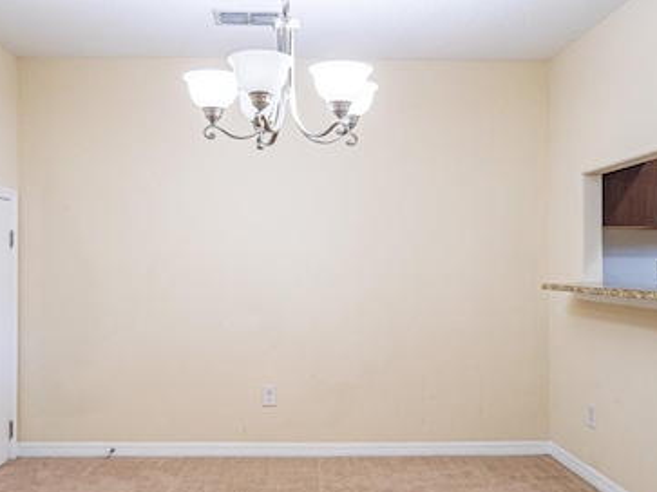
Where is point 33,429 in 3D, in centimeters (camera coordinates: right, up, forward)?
(-179, -112, 383)

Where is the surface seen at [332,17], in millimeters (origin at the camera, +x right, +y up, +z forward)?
(16, 1147, 3257)

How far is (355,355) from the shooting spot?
3.94m

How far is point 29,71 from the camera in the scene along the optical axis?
3884 millimetres

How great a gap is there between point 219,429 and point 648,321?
243 centimetres

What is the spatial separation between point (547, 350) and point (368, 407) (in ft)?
3.81

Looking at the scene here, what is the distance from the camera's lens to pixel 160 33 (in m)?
3.48

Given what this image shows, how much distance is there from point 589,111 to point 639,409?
1.56 metres

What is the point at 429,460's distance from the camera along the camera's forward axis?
3.82 m

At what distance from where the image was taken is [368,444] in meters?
3.91

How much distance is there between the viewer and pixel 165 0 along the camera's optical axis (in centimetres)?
304

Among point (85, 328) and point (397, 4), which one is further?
point (85, 328)

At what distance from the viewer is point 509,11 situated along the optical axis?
3.21 meters

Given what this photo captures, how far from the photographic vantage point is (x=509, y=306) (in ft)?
13.1

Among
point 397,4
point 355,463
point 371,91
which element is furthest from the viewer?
point 355,463

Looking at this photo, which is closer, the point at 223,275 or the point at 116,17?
the point at 116,17

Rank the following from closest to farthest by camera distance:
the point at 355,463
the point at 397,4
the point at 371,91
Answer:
the point at 371,91, the point at 397,4, the point at 355,463

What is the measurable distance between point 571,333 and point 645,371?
765 mm

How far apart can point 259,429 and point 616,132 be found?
257 centimetres

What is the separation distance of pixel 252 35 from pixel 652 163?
7.56 feet

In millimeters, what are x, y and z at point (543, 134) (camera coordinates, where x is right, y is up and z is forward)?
(1328, 684, 4041)

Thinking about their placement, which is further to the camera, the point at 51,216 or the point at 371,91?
the point at 51,216

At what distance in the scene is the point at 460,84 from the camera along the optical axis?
13.2 feet
